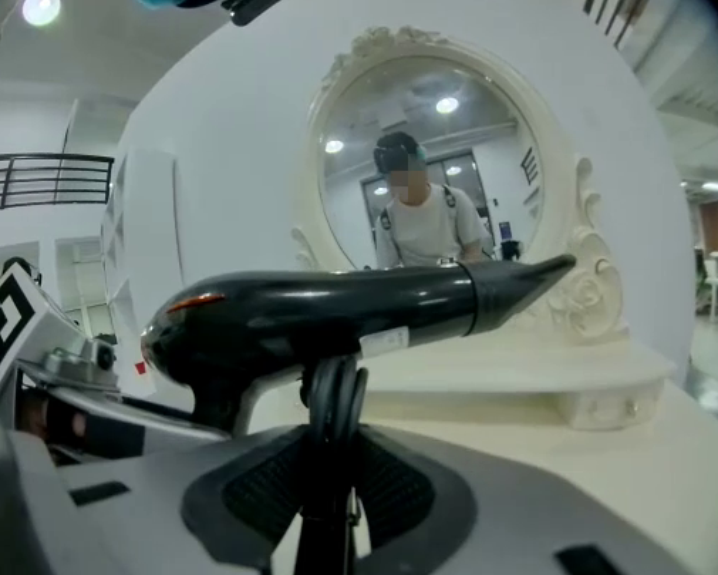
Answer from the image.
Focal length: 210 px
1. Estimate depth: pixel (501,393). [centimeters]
25.0 cm
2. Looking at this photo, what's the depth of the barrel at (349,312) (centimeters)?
11.2 cm
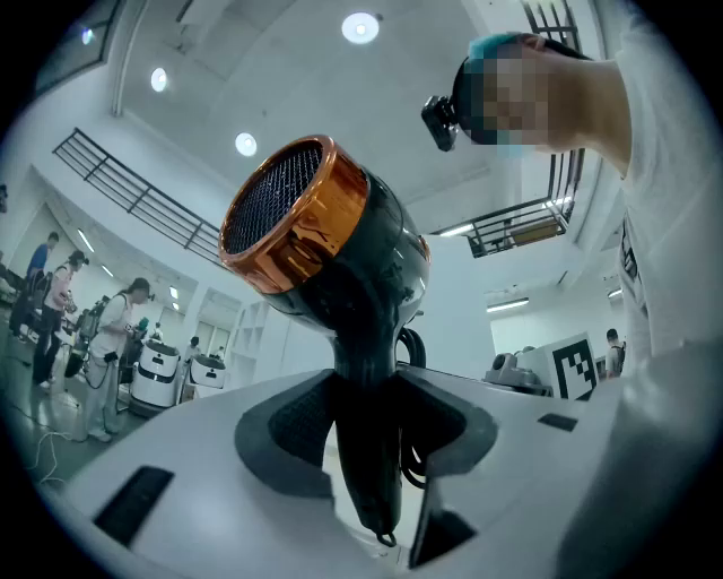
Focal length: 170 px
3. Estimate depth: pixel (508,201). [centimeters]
365.1 cm
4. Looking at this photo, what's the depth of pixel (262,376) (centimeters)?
130.3 cm
